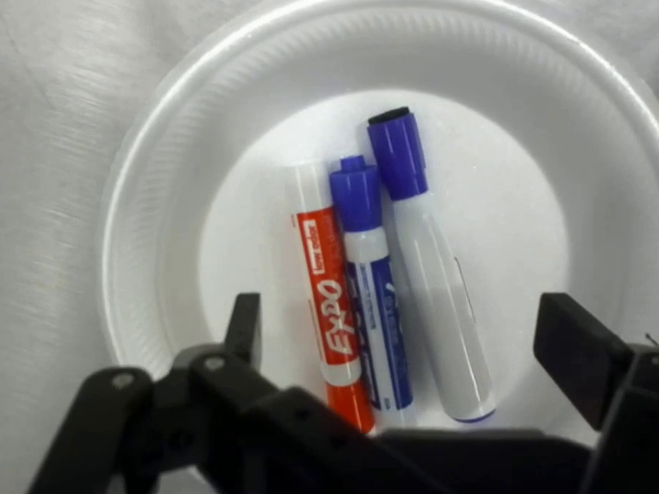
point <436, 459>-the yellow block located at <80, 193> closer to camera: No yellow block in view.
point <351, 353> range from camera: 0.214m.
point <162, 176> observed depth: 0.200m.
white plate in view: Yes.
